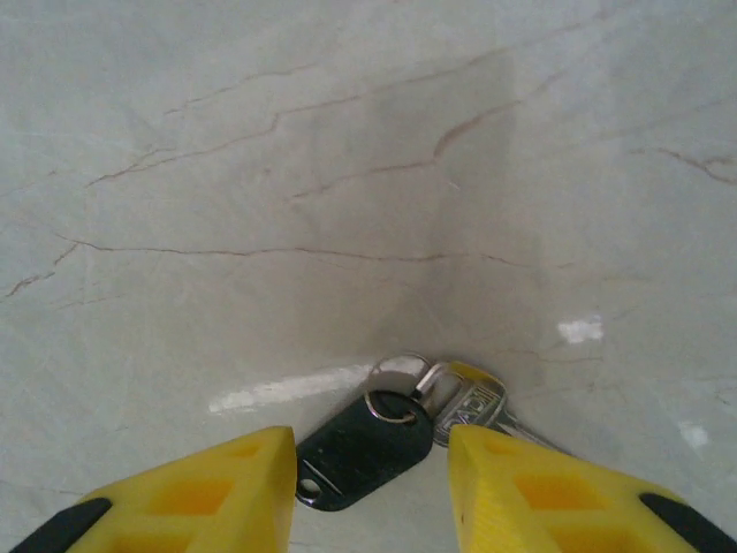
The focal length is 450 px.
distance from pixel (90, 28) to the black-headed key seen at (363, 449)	11.2 centimeters
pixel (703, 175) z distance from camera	8.6 centimeters
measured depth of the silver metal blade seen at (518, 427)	10.9 centimeters
